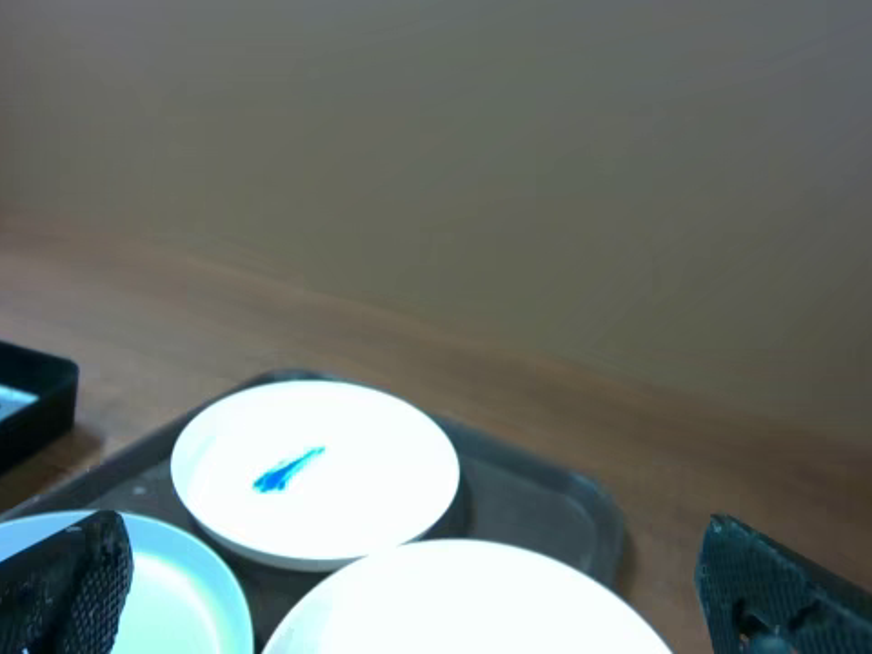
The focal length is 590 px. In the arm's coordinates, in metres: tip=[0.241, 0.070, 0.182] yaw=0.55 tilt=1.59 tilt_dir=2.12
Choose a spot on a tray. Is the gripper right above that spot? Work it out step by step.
Tray: pixel (525, 505)
Spot straight below the gripper: below the image
Offset right in the image ≈ 0.103 m
Offset up in the image ≈ 0.248 m
Image right, in the arm's axes = (cos(yaw), sin(yaw)) = (cos(0.55), sin(0.55)) = (0.853, 0.523)
Image up, in the arm's axes = (-sin(yaw), cos(yaw)) = (-0.523, 0.853)
Move = offset right × image right + offset up × image up = 0.103 × (0.853, 0.523) + 0.248 × (-0.523, 0.853) = (-0.042, 0.265) m
New position = tip + move = (0.241, 0.070) + (-0.042, 0.265) = (0.199, 0.335) m
Distance to move = √((-0.042)² + 0.265²) = 0.268 m
Lined up (within 0.02 m)? 0.268 ≥ 0.02, so no
